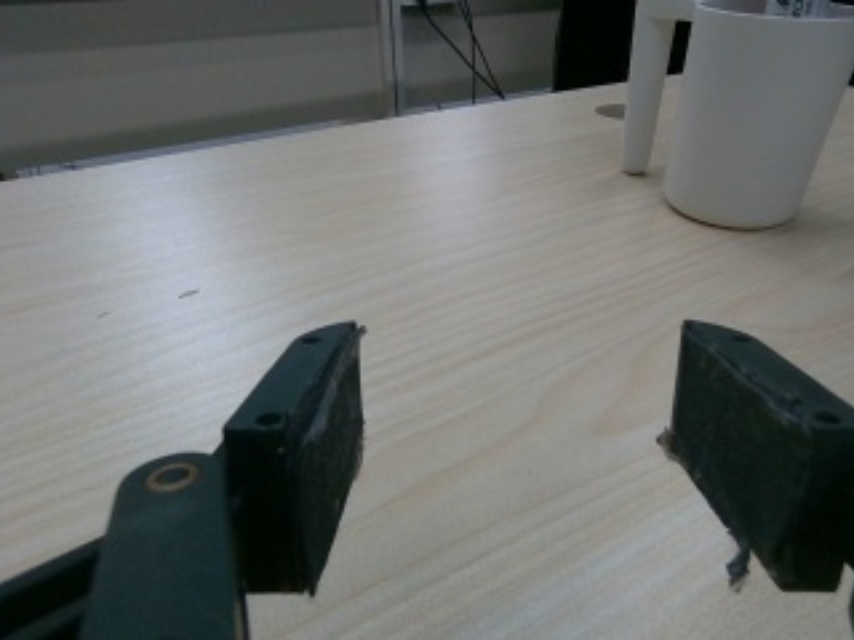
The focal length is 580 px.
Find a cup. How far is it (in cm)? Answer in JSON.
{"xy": [759, 121], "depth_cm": 26.0}
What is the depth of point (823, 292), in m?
0.246
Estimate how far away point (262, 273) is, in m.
0.254
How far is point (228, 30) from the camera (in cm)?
128.5
